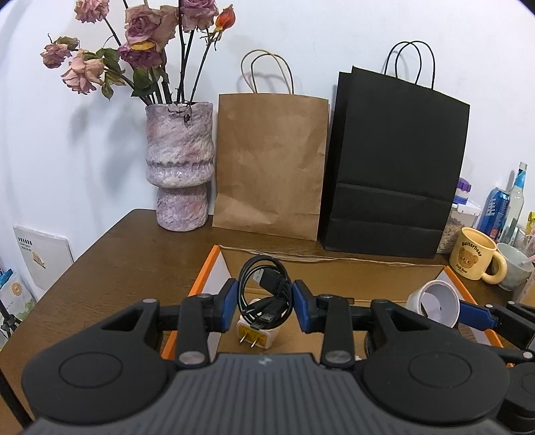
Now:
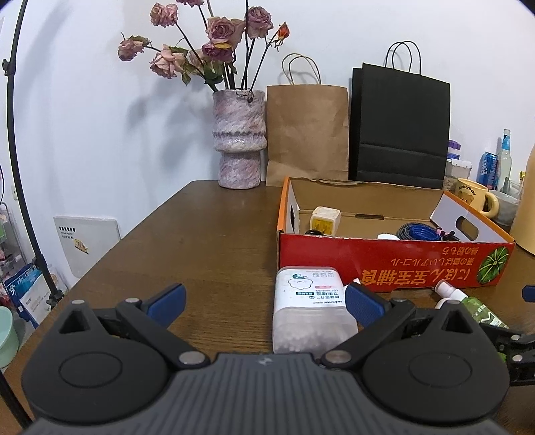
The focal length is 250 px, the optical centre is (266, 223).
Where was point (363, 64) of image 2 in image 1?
[354, 68]
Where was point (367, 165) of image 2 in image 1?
[344, 211]
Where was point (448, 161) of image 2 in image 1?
[454, 206]
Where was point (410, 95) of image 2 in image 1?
[415, 118]
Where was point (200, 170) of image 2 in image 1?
[144, 195]
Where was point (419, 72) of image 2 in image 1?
[430, 85]
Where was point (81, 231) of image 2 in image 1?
[37, 245]
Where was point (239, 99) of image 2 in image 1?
[172, 118]
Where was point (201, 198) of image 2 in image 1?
[128, 246]
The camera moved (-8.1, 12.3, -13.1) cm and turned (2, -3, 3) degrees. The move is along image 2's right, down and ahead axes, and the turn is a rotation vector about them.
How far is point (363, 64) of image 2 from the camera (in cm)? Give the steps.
Match in image 1: (354, 68)
Lens distortion: too large to triangulate
Depth ≈ 45.8 cm
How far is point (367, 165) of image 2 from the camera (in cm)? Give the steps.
Match in image 1: (344, 211)
Lens distortion: too large to triangulate
Depth ≈ 54.6 cm
